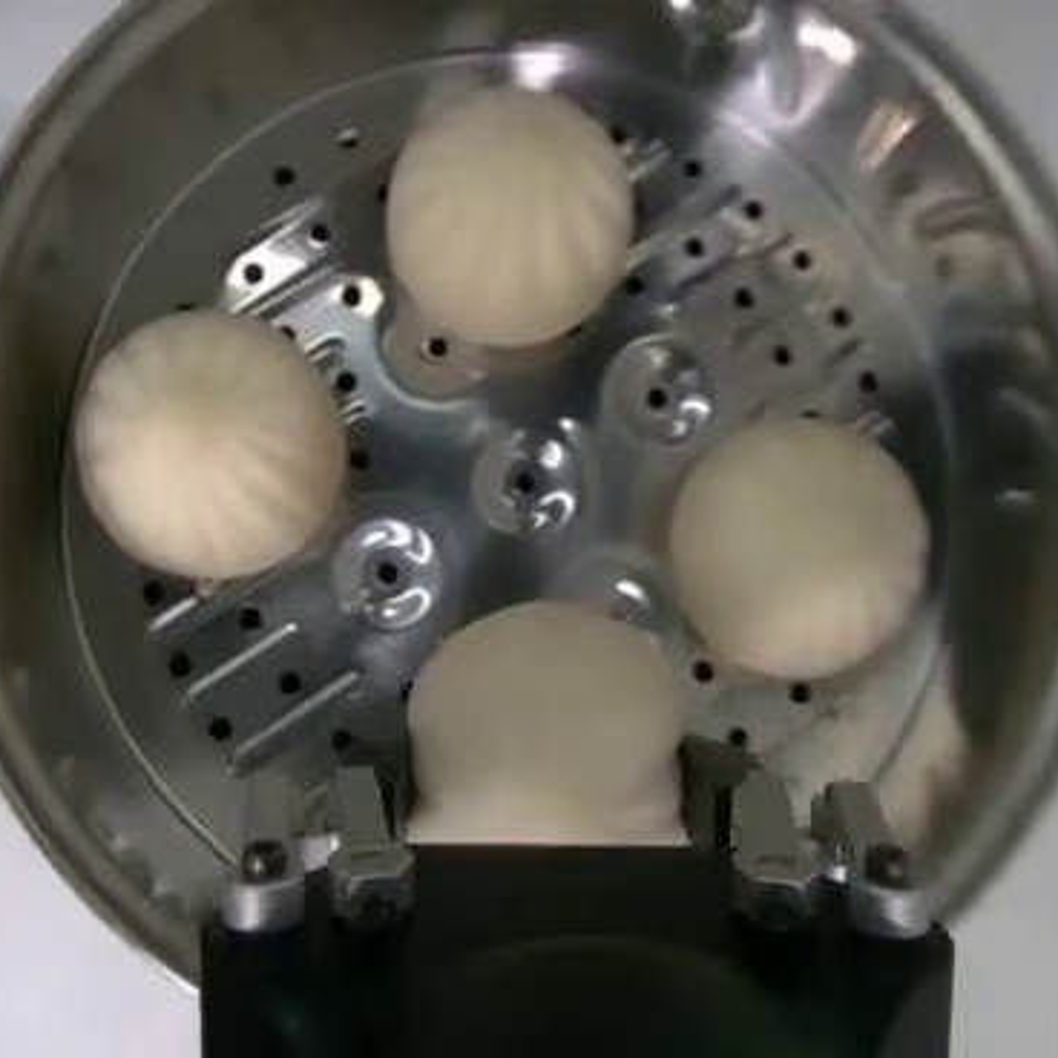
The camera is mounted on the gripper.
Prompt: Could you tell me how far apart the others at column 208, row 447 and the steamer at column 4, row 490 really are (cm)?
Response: roughly 5.6 cm

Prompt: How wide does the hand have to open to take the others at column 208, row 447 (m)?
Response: roughly 0.073 m

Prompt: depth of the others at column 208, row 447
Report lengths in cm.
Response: roughly 24.6 cm

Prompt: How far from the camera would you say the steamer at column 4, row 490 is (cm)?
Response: roughly 24.7 cm

